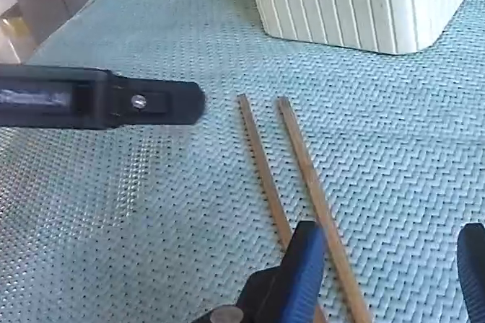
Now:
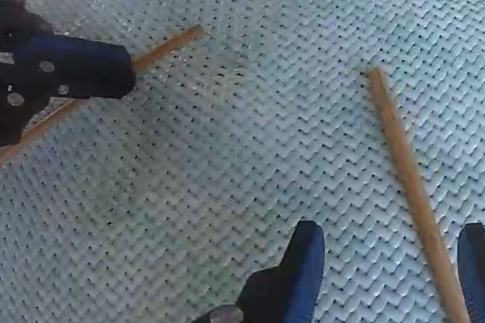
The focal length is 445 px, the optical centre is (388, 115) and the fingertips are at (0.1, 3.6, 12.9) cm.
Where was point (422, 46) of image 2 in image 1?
[299, 81]
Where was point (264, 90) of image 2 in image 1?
[209, 130]
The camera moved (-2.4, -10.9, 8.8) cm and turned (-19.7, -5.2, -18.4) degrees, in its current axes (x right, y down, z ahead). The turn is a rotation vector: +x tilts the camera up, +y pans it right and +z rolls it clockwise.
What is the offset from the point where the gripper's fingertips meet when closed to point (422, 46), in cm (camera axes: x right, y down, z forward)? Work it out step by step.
Match in image 1: (299, 81)
Lens distortion: small
Corrected for the turn = (299, 81) rotated by (19.7, 5.2, 18.4) degrees = (376, -103)
Parallax in y = -103 − 46 = -149 px
Pixels from centre = -103 − 115 = -218 px
Depth = (focal length × move down − pixels from centre × move ahead) ÷ parallax = (445 × (-10.9) − (-218) × 8.8) ÷ (-149) = (-4850.5 − (-1918.4)) ÷ (-149) = -2932.1 ÷ (-149) = 19.7 cm
Right of the camera = (x − centre x) × depth ÷ focal length = (422 − 388) × 19.7 ÷ 445 = 1.5 cm
Down from the camera = (y − centre y) × depth ÷ focal length = (46 − 115) × 19.7 ÷ 445 = -3.1 cm
Offset = (right, down, depth) − fingertips = (1.5, -3.1, 19.7) − (0.1, 3.6, 12.9) = (1.4, -6.7, 6.8) cm
Between the fingers? no
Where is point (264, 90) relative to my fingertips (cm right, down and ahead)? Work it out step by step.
Match in image 1: (209, 130)
Lens distortion: significant, but it mostly cancels in the depth
Corrected for the turn = (209, 130) rotated by (19.7, 5.2, 18.4) degrees = (273, -78)
Parallax in y = -78 − 90 = -168 px
Pixels from centre = -78 − 115 = -193 px
Depth = (focal length × move down − pixels from centre × move ahead) ÷ parallax = (445 × (-10.9) − (-193) × 8.8) ÷ (-168) = (-4850.5 − (-1698.4)) ÷ (-168) = -3152.1 ÷ (-168) = 18.8 cm
Right of the camera ≈ -5.4 cm
Down from the camera ≈ -1.1 cm
Offset = (right, down, depth) − fingertips = (-5.4, -1.1, 18.8) − (0.1, 3.6, 12.9) = (-5.5, -4.7, 5.9) cm
Between the fingers? no
